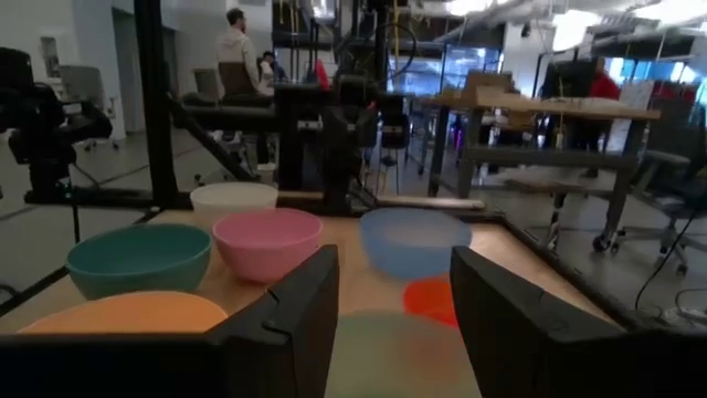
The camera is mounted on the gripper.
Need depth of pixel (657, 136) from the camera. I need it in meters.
2.70 metres
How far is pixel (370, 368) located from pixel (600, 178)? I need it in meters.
3.16 metres
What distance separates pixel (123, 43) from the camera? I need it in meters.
4.95 metres
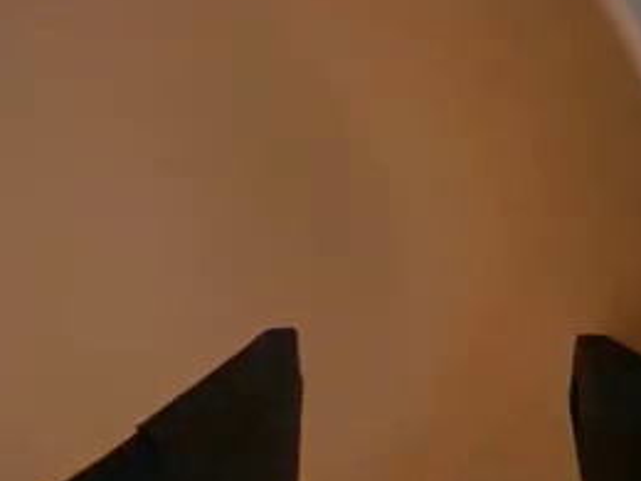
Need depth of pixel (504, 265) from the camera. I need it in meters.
0.13 metres
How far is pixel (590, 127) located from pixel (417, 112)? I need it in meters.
0.04 metres
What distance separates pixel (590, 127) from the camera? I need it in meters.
0.11 metres
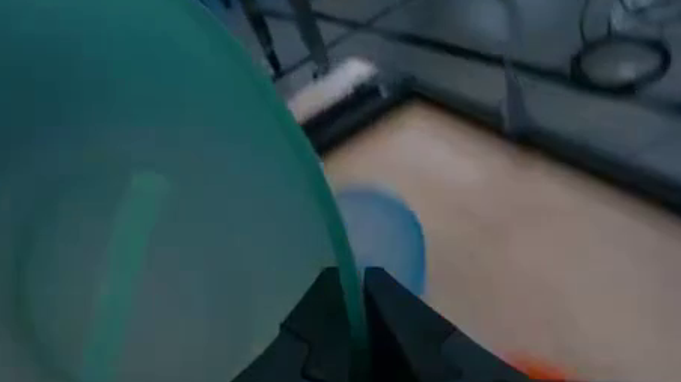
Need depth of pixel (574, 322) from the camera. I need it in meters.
0.34 metres
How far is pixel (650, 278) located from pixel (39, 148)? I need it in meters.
0.37 metres
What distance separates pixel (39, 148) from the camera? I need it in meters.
0.14 metres
